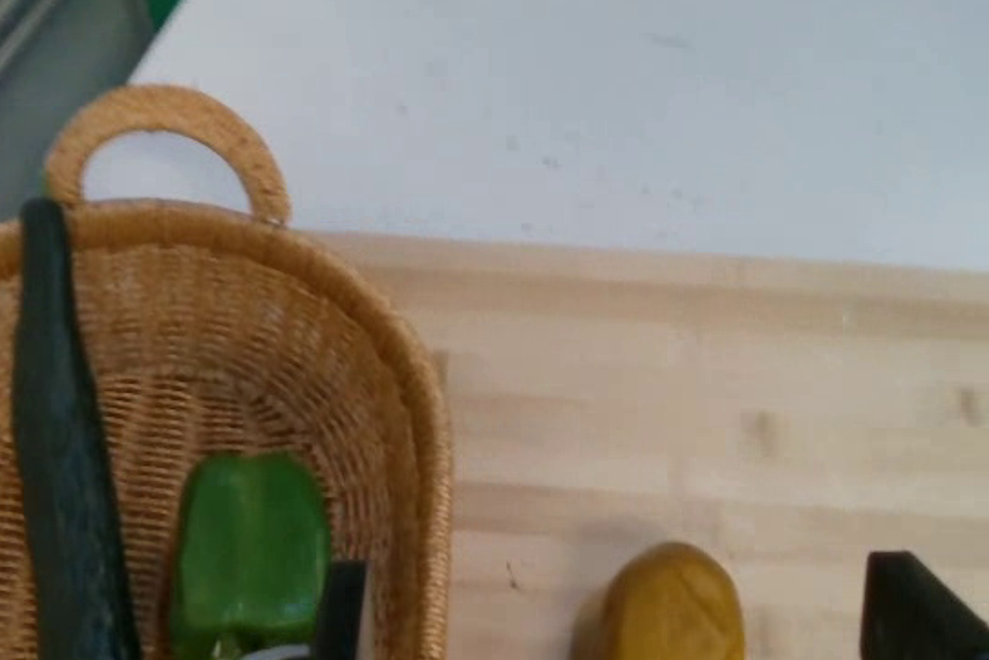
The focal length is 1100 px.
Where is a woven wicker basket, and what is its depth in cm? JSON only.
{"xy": [231, 335], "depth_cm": 52.0}
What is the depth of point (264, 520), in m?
0.418
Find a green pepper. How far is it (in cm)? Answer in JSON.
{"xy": [255, 534], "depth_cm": 41.4}
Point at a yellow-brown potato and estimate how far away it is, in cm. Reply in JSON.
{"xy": [669, 653], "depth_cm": 40.6}
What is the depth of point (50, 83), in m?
0.878
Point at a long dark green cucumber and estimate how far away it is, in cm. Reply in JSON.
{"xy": [88, 646], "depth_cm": 40.2}
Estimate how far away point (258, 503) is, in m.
0.422
